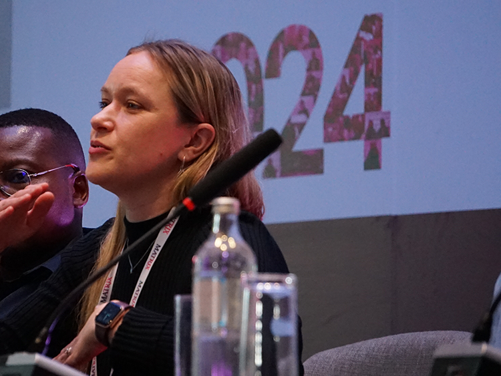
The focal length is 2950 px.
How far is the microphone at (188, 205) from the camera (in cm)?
390.2
